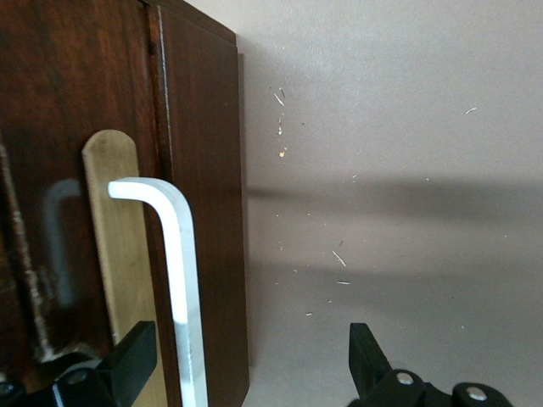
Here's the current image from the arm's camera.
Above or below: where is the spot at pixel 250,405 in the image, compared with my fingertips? below
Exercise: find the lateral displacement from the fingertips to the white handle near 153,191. 0.039 meters to the left
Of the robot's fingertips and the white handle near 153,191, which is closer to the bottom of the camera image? the robot's fingertips
